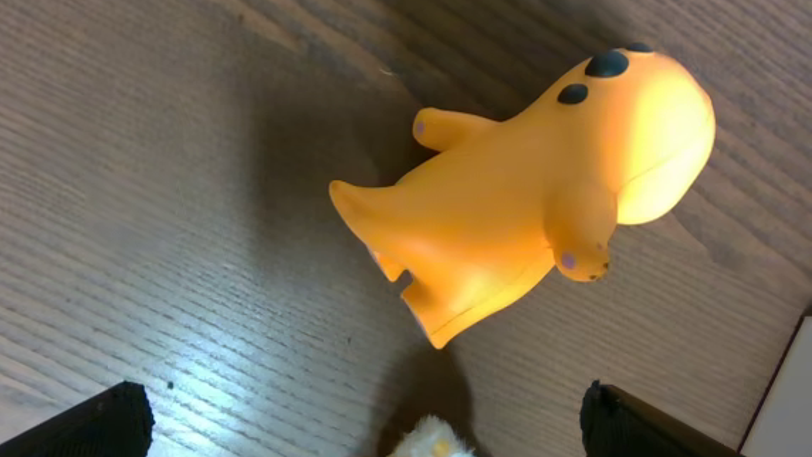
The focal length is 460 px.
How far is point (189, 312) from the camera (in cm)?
20.1
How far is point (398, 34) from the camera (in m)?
0.202
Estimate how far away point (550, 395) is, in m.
0.225
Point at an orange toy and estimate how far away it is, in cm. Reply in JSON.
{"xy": [507, 209], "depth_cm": 15.2}
